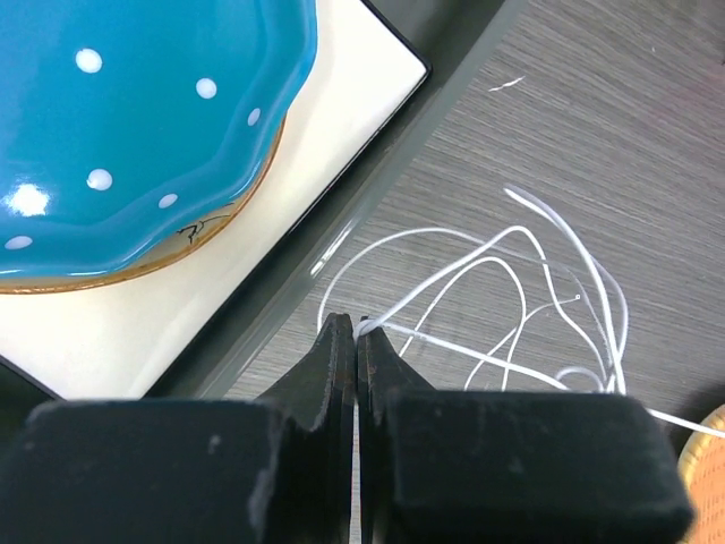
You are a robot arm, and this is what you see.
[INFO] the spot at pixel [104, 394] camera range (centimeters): 18.2
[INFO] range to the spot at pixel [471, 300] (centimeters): 27.2
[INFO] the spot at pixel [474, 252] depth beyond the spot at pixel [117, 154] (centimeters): 11.8
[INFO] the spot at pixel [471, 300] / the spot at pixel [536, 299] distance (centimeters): 4.7
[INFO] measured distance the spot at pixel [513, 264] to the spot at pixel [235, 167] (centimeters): 18.8
